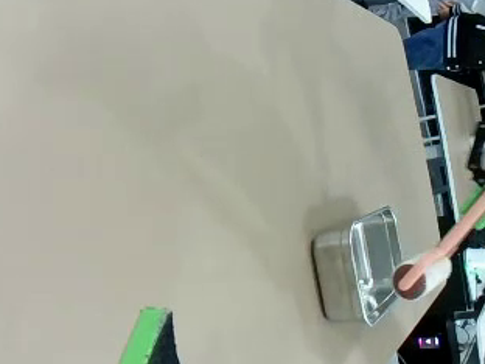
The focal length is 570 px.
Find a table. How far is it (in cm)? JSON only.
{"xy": [64, 123], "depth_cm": 35.2}
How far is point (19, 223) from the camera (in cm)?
30.6
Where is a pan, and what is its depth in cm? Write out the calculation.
Position in the image: (358, 263)
Edge pixels: (352, 220), (364, 324)
Span in the image = √((364 - 352)² + (324 - 220)²) = 105 px
Physical span ≈ 11.9 cm
Depth = focal length · physical span / span in the image = 570 · 11.9 / 105 = 64.6 cm
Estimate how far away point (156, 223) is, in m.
0.423
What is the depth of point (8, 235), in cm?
29.6
